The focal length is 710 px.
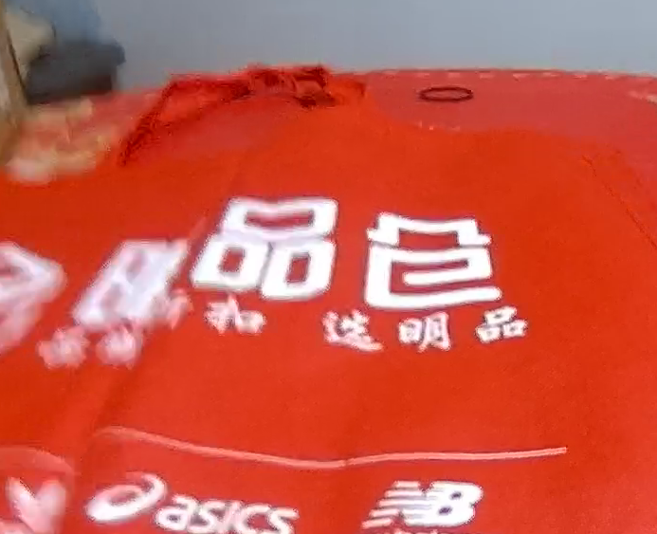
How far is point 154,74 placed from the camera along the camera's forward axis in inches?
53.10

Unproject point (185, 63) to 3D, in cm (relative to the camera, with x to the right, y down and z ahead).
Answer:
(-28.2, -40.5, 133.3)

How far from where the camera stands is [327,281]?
266mm

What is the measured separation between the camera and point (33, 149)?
0.529 m

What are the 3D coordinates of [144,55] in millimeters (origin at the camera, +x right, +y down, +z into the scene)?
(-366, -428, 1334)

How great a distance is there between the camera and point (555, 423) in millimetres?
193

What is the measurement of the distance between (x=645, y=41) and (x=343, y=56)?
566 mm

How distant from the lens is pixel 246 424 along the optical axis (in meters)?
0.205

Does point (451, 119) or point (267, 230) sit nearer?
point (267, 230)

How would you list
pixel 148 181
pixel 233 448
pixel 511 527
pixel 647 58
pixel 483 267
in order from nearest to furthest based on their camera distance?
pixel 511 527 → pixel 233 448 → pixel 483 267 → pixel 148 181 → pixel 647 58

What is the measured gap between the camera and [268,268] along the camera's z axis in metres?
0.273

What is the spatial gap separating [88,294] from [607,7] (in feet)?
3.915

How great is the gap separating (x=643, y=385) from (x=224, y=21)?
124.2cm

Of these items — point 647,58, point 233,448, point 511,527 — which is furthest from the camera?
point 647,58

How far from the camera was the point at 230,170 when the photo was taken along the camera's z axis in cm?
40.6

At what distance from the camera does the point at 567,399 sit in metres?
0.201

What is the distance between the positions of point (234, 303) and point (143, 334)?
0.123 ft

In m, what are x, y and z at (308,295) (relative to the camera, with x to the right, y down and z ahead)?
(-0.007, 0.010, 0.260)

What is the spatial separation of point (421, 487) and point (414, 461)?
0.010 meters

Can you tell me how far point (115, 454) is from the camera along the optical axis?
0.646 feet

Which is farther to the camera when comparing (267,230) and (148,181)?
(148,181)

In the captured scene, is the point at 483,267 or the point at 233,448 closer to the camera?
the point at 233,448

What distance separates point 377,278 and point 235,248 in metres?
0.059
